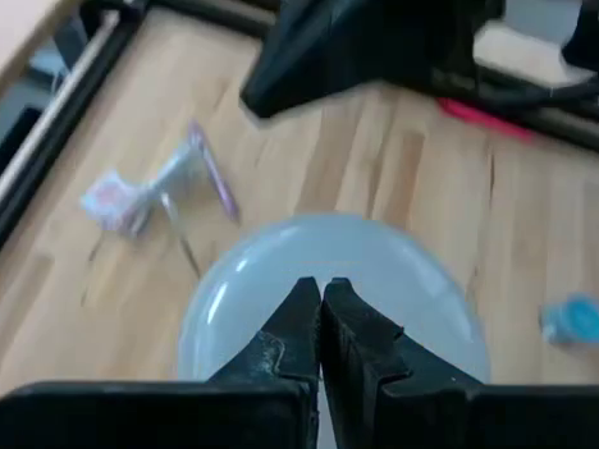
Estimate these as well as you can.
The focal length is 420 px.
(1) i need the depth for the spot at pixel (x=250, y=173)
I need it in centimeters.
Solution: Approx. 49.0cm.
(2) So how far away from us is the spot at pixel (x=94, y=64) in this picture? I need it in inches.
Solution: Approx. 19.5in.
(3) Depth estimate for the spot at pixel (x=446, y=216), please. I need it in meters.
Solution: Approx. 0.510m.
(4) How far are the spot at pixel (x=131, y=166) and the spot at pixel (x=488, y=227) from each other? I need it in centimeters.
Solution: Approx. 43.2cm.
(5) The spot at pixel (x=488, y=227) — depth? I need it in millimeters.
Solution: Approx. 513mm.
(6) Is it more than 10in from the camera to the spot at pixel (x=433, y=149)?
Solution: Yes.
